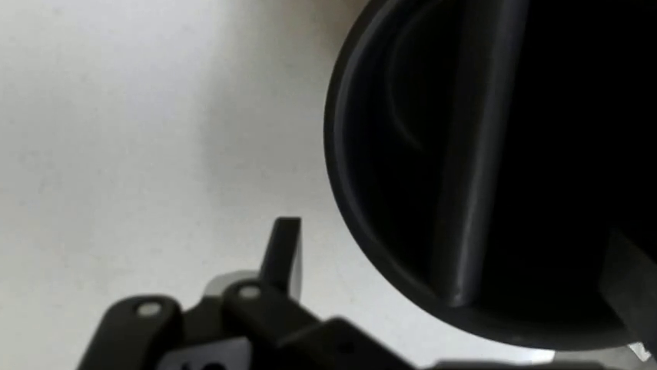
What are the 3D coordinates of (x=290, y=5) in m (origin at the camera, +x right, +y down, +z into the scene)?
(-0.023, -0.110, 0.344)

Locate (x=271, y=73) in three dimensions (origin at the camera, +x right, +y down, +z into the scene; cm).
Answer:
(-3.6, -7.1, 36.1)

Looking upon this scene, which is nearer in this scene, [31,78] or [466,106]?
[466,106]

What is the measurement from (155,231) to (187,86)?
0.361 ft

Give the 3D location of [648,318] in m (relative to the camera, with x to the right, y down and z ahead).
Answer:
(0.078, 0.032, 0.135)

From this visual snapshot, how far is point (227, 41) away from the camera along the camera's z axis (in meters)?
0.355

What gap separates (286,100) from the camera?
1.201 ft

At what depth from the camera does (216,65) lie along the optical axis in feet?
1.187

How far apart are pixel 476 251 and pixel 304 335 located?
0.535 feet

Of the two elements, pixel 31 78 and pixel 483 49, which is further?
pixel 31 78

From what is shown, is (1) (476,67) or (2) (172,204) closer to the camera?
(1) (476,67)

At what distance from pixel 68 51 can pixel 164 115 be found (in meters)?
0.071

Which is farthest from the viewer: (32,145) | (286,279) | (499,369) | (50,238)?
(50,238)

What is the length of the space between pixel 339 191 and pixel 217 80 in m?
0.156

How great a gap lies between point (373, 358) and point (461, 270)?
0.538 ft

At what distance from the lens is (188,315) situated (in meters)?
0.116

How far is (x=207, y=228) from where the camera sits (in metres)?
0.405

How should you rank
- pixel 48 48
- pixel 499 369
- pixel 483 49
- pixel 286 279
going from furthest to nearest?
pixel 48 48
pixel 483 49
pixel 286 279
pixel 499 369

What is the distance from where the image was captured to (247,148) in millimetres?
381

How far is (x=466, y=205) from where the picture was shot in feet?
0.765

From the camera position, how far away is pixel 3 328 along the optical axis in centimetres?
45.0

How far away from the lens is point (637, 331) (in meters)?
0.141

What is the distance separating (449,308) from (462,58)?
0.357ft
